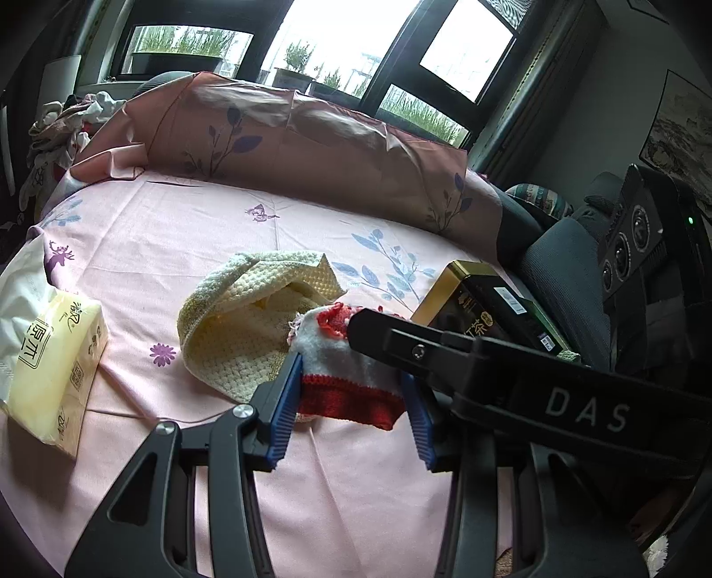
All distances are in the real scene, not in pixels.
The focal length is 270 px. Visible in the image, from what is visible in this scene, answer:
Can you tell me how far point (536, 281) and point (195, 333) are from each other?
3.225 ft

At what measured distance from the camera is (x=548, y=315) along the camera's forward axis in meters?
0.760

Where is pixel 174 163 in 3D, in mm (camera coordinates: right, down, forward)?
(-370, -259, 419)

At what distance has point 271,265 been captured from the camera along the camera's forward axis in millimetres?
240

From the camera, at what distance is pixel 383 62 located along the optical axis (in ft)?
2.995

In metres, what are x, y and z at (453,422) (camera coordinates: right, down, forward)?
(0.029, 0.039, 0.072)

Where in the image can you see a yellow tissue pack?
(54, 369)

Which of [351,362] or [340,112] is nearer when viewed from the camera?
[351,362]

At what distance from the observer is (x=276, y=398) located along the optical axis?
8.2 centimetres

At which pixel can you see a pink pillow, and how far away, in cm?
[289,147], 49.0 cm

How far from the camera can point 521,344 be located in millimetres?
208

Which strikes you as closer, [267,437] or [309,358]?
[267,437]

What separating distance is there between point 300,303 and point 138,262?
199 mm

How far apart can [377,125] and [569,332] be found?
0.843 m

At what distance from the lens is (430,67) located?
0.960 meters

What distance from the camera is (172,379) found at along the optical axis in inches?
6.94

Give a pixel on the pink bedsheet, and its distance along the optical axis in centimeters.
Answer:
[178, 231], 29.8 centimeters

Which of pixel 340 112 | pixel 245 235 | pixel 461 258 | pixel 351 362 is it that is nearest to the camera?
pixel 351 362

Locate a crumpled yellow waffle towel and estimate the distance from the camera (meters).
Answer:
[249, 329], 0.236 meters

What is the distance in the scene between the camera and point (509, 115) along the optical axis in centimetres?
100.9

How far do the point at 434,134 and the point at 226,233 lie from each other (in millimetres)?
1421
